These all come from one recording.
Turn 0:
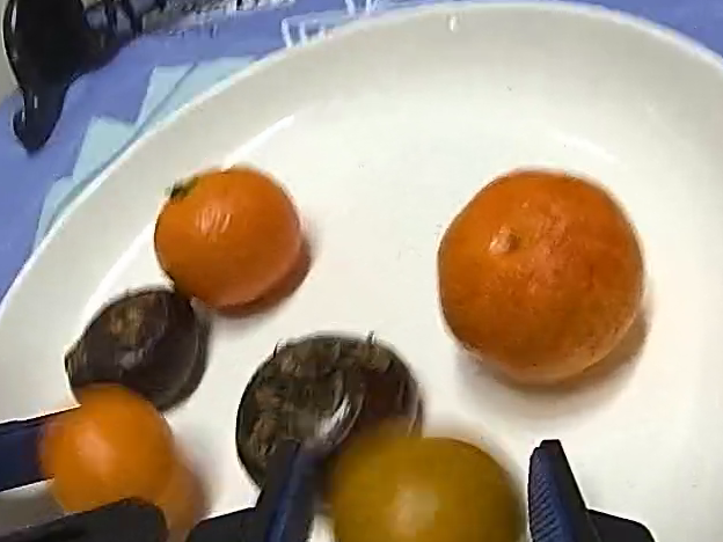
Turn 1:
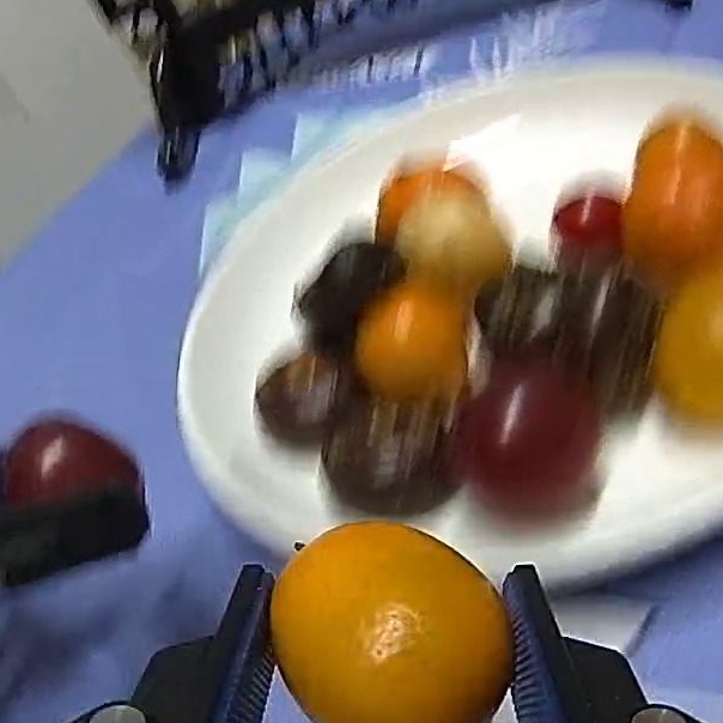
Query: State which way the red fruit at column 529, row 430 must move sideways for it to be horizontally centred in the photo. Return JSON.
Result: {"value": "left"}
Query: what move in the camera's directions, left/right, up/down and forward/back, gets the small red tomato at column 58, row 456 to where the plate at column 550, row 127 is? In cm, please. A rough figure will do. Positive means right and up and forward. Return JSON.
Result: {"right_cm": 15, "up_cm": 14, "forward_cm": 16}
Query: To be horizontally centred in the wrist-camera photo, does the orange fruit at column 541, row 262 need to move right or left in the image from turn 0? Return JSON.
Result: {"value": "left"}
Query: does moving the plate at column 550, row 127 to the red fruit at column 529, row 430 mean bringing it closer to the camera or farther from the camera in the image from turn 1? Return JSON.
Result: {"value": "closer"}
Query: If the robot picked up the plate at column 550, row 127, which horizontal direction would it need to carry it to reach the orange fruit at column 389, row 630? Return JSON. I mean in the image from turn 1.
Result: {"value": "left"}
